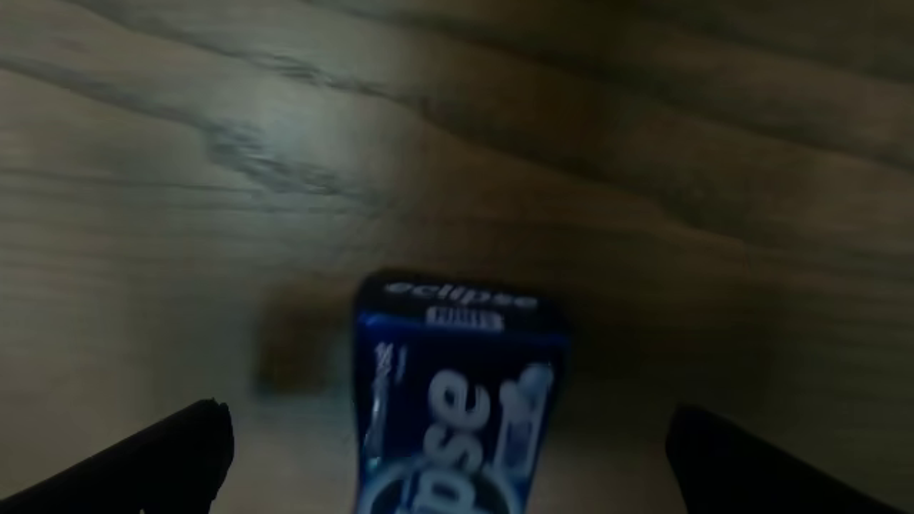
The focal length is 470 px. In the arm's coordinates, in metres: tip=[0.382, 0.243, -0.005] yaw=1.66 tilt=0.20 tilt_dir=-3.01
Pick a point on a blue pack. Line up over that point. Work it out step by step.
Blue pack: pixel (457, 407)
Going straight down, the gripper lands at: (456, 405)
Error right in the picture ≈ 0.001 m
Error up in the picture ≈ 0.009 m
Picture right, in the arm's axes = (cos(yaw), sin(yaw)) = (cos(1.66), sin(1.66)) = (-0.089, 0.996)
Picture up, in the arm's axes = (-sin(yaw), cos(yaw)) = (-0.996, -0.089)
Move = error right × picture right + error up × picture up = 0.001 × (-0.089, 0.996) + 0.009 × (-0.996, -0.089) = (-0.009, 0.000) m
New position = tip + move = (0.382, 0.243) + (-0.009, 0.000) = (0.373, 0.243) m
Distance to move = √((-0.009)² + 0.000²) = 0.009 m
Lined up to begin with (within 0.02 m)? 0.009 < 0.02, so yes
